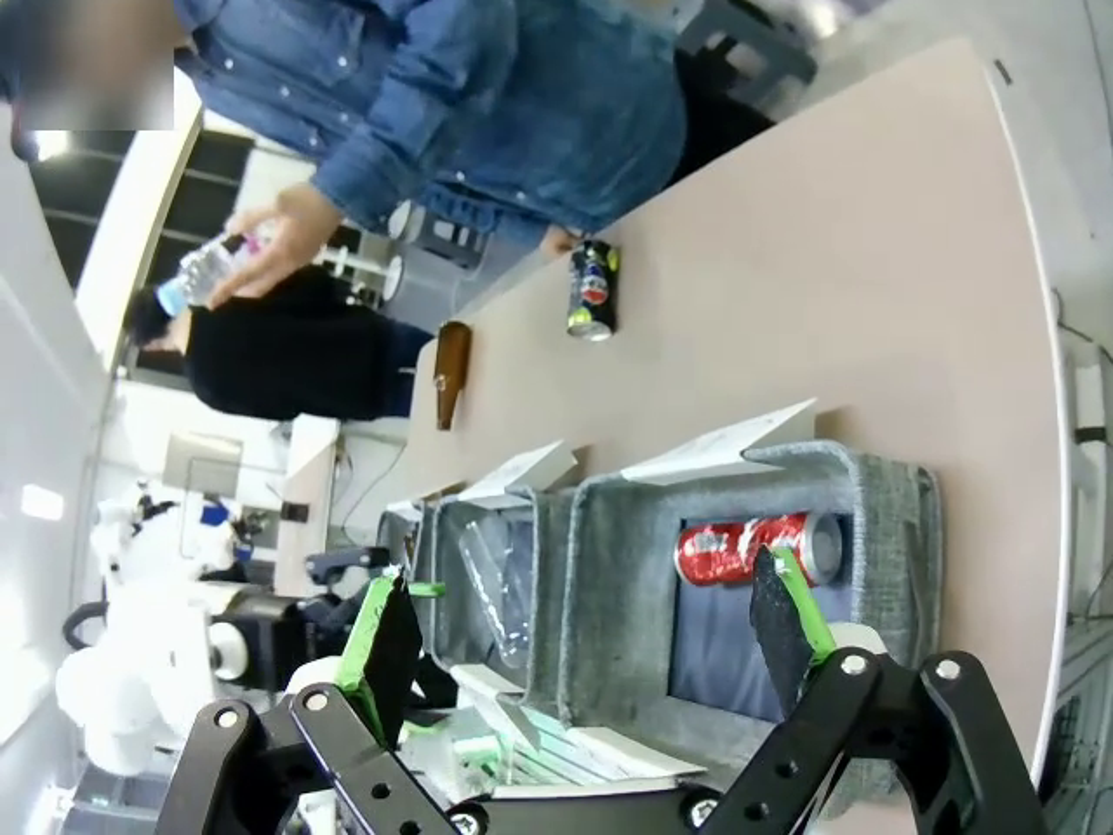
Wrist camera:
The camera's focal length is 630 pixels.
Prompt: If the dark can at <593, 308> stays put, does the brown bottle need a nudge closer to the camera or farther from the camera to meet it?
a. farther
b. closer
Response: b

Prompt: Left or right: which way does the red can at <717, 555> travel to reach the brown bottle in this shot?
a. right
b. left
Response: b

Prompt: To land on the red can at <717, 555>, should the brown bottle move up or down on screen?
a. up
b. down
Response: b

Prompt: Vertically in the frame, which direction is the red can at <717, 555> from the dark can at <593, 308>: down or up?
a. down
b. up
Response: a

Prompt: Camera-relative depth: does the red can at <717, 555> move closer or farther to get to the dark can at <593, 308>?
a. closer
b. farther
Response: b

